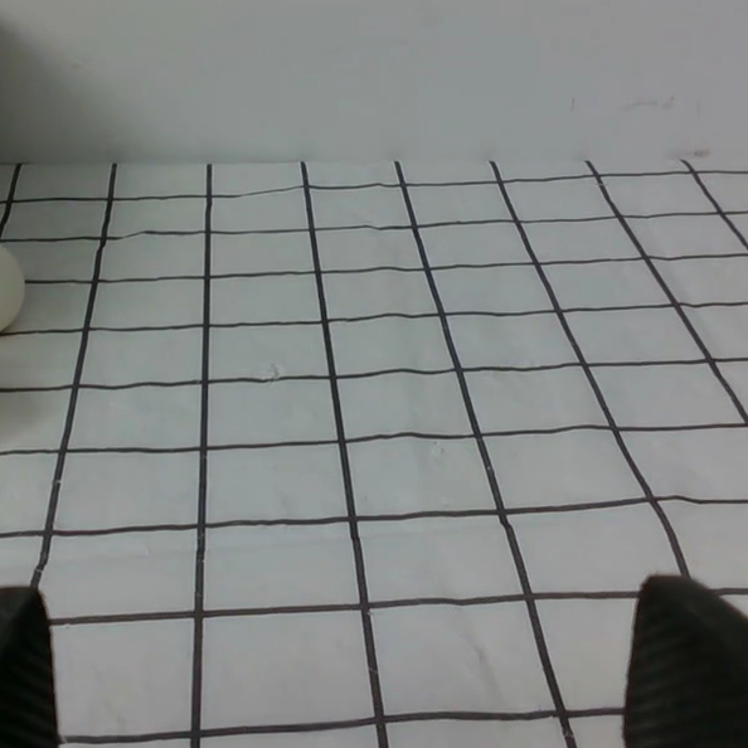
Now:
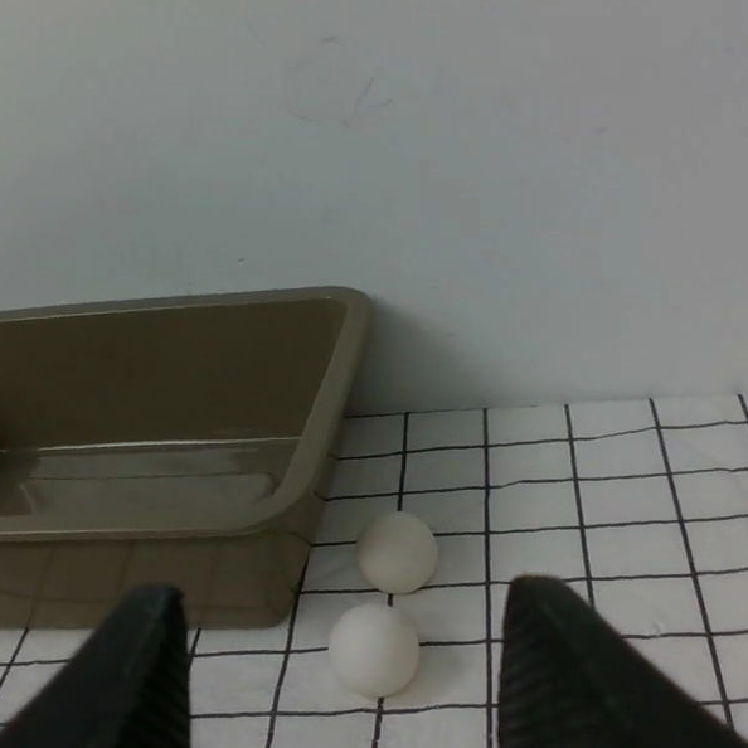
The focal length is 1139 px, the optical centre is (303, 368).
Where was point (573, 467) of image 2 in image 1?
[207, 221]
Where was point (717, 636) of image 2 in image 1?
[341, 379]
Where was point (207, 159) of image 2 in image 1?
out of view
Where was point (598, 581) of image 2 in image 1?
[217, 327]
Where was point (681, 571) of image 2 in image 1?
[311, 318]
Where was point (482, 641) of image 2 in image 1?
[68, 387]
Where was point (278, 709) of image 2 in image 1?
out of view
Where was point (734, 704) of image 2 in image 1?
[352, 443]
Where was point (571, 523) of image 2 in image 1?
[195, 273]
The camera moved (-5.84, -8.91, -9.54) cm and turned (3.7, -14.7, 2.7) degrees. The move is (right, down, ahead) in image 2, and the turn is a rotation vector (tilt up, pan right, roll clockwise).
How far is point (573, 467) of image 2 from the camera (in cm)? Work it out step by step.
Match in image 1: (207, 221)
Lens distortion: small
Corrected for the turn = (207, 221) rotated by (-3.7, 14.7, -2.7) degrees = (496, 292)
Disparity in y = 292 - 467 = -175 px
Pixels from centre = 292 - 368 = -76 px
Depth = (focal length × move down - pixels from centre × move ahead) / disparity = (1139 × (-8.91) - (-76) × (-9.54)) / (-175) = (-10148.49 - 725.04) / (-175) = -10873.53 / (-175) = 62.1 cm
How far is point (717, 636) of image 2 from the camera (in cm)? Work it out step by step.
Match in image 1: (341, 379)
Lens distortion: small
Corrected for the turn = (341, 379) rotated by (-3.7, 14.7, -2.7) degrees = (646, 446)
Disparity in y = 446 - 636 = -190 px
Pixels from centre = 446 - 368 = 78 px
Depth = (focal length × move down - pixels from centre × move ahead) / disparity = (1139 × (-8.91) - 78 × (-9.54)) / (-190) = (-10148.49 - (-744.12)) / (-190) = -9404.37 / (-190) = 49.5 cm
